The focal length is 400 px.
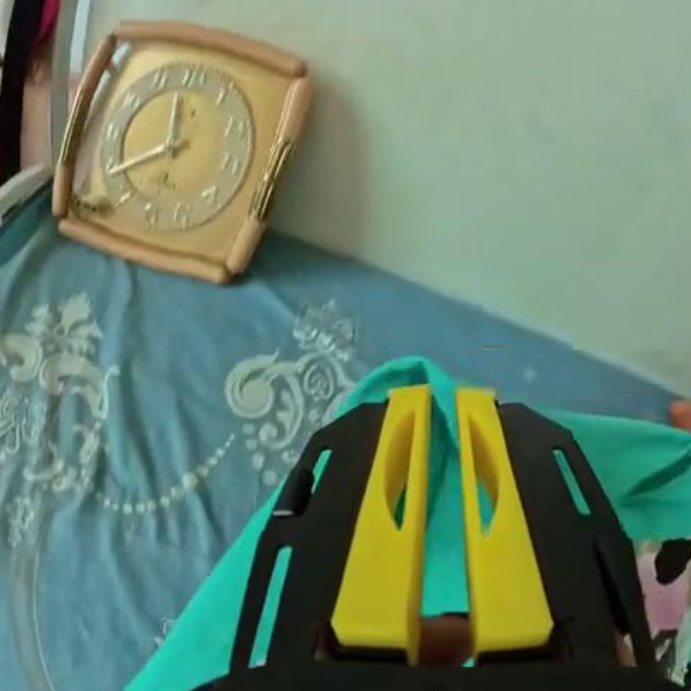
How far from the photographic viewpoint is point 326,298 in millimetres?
802

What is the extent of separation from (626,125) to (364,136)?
50.3 cm

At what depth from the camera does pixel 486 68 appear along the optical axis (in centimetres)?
59.4

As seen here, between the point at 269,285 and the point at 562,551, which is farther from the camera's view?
the point at 269,285

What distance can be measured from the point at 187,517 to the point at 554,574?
508 mm

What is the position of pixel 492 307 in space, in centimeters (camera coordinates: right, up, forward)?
(35.4, 9.9, 93.4)

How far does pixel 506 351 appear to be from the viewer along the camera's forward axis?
2.793 feet

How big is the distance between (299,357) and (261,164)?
348 millimetres

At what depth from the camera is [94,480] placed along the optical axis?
46.3cm

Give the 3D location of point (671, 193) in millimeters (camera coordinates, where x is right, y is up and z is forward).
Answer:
(661, 360, 630)

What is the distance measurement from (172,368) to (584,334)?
958 millimetres

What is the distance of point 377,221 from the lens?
84.3cm

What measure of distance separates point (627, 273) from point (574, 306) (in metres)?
0.159

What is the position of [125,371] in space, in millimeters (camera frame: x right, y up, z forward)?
(-342, -29, 580)

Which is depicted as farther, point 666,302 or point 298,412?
point 666,302

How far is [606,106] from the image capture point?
0.571 metres

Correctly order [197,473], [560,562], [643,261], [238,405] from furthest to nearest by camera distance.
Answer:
[643,261]
[238,405]
[197,473]
[560,562]

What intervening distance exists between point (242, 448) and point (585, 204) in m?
0.790

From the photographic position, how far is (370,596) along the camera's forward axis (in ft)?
0.202

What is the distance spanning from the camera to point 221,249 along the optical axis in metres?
0.735

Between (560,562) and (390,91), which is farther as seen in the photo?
(390,91)

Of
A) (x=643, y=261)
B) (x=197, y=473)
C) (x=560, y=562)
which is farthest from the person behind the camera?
(x=643, y=261)

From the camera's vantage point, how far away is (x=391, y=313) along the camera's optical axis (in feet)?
2.713
